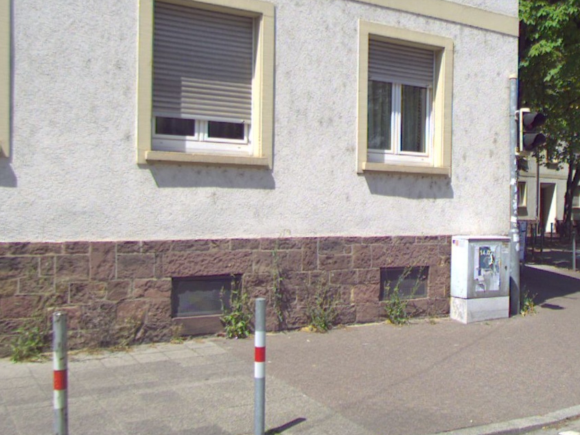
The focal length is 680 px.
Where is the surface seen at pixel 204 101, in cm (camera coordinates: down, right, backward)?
(-121, -91, -750)

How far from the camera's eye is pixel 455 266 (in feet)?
29.2

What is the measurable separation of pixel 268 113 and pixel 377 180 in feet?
5.56

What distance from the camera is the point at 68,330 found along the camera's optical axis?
6.68m

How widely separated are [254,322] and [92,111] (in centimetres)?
273

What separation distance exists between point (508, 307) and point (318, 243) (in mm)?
2946

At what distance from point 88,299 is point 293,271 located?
2274mm

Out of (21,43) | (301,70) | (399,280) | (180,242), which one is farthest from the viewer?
(399,280)

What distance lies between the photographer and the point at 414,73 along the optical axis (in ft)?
29.1

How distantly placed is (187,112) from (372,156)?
2.51 m

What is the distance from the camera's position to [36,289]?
646 cm

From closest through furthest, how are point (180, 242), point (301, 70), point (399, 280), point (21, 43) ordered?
point (21, 43)
point (180, 242)
point (301, 70)
point (399, 280)

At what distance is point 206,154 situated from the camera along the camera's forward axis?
731cm

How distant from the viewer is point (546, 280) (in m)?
14.6

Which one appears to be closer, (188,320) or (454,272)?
(188,320)

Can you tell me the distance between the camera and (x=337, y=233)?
819 centimetres

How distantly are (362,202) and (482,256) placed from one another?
1.83 metres

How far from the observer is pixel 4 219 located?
6.46 meters

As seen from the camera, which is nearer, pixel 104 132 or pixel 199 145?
pixel 104 132

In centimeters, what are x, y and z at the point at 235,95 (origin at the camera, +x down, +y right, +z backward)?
(-132, -59, -770)

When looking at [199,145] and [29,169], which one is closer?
[29,169]

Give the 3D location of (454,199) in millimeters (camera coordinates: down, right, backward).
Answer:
(-238, 2239, -9080)

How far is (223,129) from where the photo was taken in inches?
315
